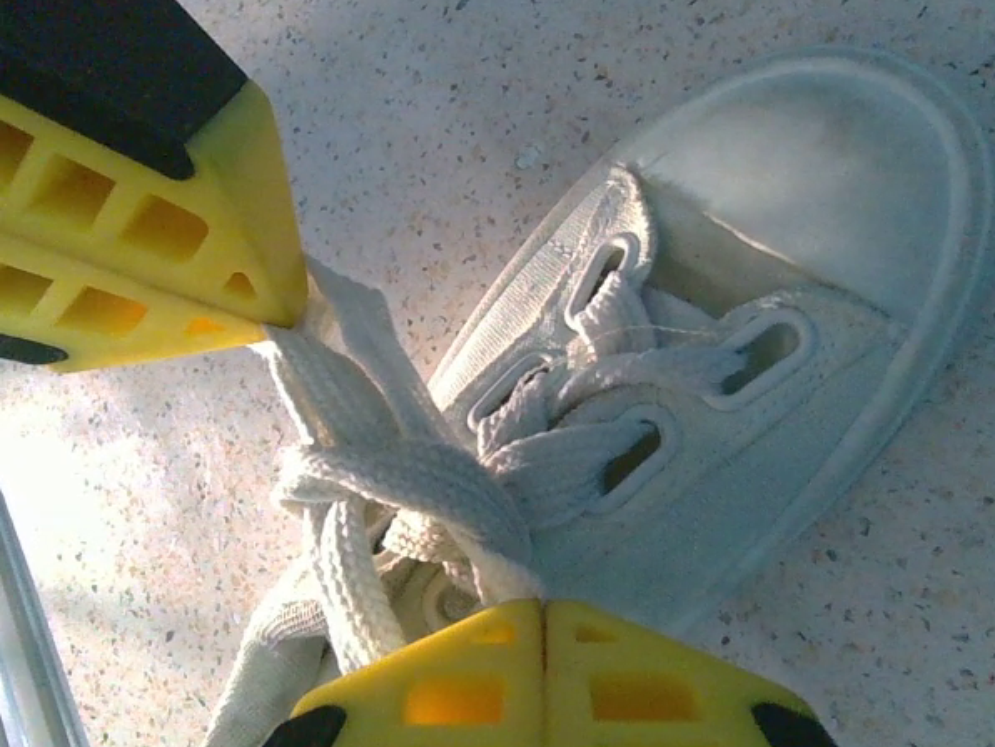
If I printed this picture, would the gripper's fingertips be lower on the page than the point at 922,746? no
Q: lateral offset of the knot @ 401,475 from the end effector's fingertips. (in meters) 0.02 m left
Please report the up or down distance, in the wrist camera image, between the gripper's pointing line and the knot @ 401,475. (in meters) 0.02 m up
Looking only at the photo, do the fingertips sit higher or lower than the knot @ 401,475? lower
